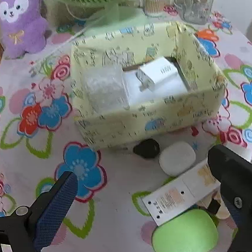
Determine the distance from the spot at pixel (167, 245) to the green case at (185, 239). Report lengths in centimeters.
2.7
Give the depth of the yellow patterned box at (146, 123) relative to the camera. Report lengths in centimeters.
22.7
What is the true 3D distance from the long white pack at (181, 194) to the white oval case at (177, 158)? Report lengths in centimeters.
5.4
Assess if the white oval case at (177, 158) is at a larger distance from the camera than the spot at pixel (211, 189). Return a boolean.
True
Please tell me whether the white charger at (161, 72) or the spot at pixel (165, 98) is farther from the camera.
white charger at (161, 72)
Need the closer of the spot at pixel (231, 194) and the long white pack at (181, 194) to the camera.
spot at pixel (231, 194)
